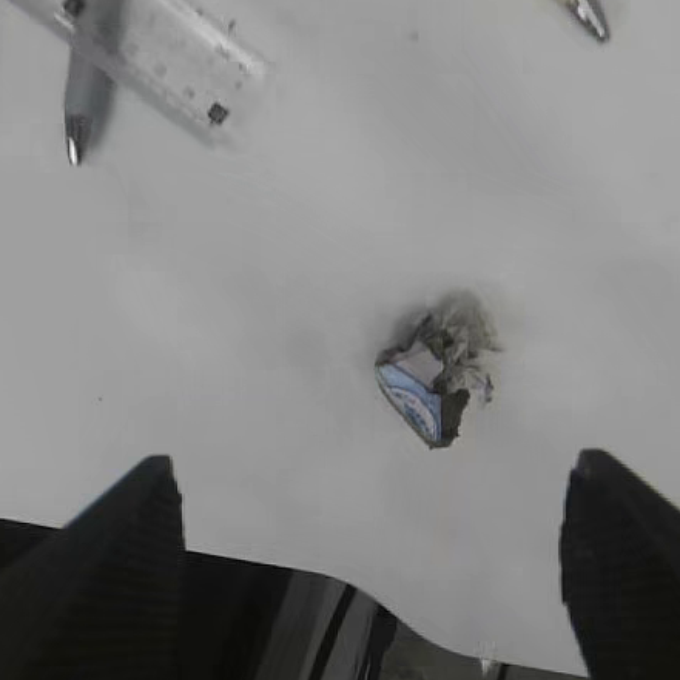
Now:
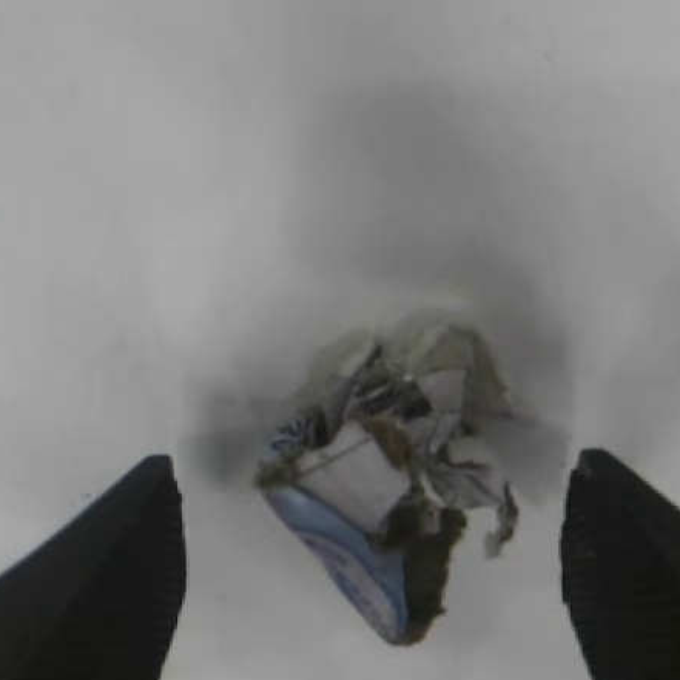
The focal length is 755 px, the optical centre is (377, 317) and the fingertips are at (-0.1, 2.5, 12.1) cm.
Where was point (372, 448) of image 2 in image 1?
[427, 352]
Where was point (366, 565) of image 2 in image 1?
[424, 402]
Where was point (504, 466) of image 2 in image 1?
[487, 367]
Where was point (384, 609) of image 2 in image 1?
[431, 425]
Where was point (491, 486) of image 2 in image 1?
[481, 377]
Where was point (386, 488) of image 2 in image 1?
[433, 365]
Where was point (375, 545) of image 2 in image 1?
[429, 392]
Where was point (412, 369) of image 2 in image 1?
[445, 323]
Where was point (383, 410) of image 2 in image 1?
[432, 339]
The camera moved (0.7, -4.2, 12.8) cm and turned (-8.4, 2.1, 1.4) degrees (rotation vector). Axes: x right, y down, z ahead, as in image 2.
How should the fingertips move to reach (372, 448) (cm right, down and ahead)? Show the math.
In image 1: (427, 352)
Lens distortion: small
Without the rotation = (427, 352) rotated by (8.4, -2.1, -1.4) degrees = (399, 240)
Disparity in y = 240 - 448 = -208 px
Pixels from centre = 240 - 317 = -77 px
Depth = (focal length * move down - pixels from centre * move ahead) / disparity = (755 * (-4.2) - (-77) * 12.8) / (-208) = (-3171 - (-985.6)) / (-208) = -2185.4 / (-208) = 10.5 cm
Right of the camera = (x - centre x) * depth / focal length = (372 - 377) * 10.5 / 755 = -0.1 cm
Down from the camera = (y - centre y) * depth / focal length = (448 - 317) * 10.5 / 755 = 1.8 cm
Offset = (right, down, depth) - fingertips = (-0.1, 1.8, 10.5) - (-0.1, 2.5, 12.1) = (0.0, -0.7, -1.6) cm
Between the fingers? maybe
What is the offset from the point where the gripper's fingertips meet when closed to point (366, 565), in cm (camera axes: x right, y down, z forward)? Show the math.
In image 1: (424, 402)
Lens distortion: small
Without the rotation = (424, 402) rotated by (8.4, -2.1, -1.4) degrees = (397, 290)
Disparity in y = 290 - 565 = -275 px
Pixels from centre = 290 - 317 = -27 px
Depth = (focal length * move down - pixels from centre * move ahead) / disparity = (755 * (-4.2) - (-27) * 12.8) / (-275) = (-3171 - (-345.6)) / (-275) = -2825.4 / (-275) = 10.3 cm
Right of the camera = (x - centre x) * depth / focal length = (366 - 377) * 10.3 / 755 = -0.2 cm
Down from the camera = (y - centre y) * depth / focal length = (565 - 317) * 10.3 / 755 = 3.4 cm
Offset = (right, down, depth) - fingertips = (-0.2, 3.4, 10.3) - (-0.1, 2.5, 12.1) = (-0.1, 0.9, -1.8) cm
Between the fingers? yes
